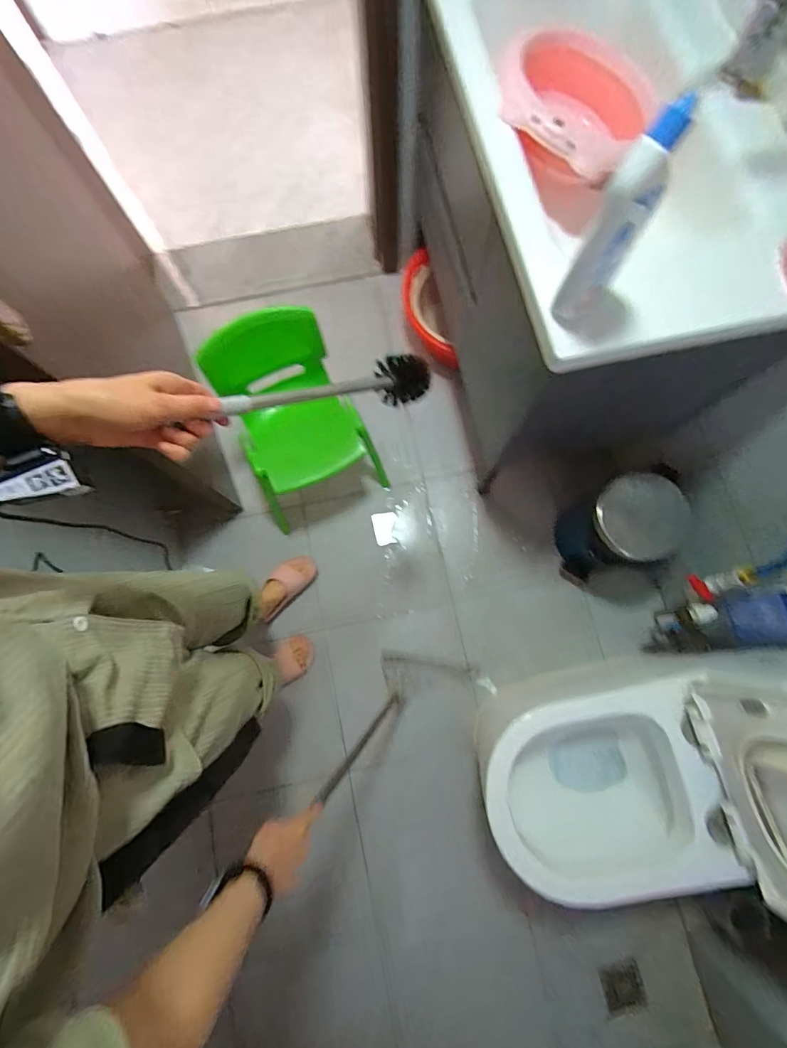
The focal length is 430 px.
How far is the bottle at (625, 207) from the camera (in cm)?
50.7
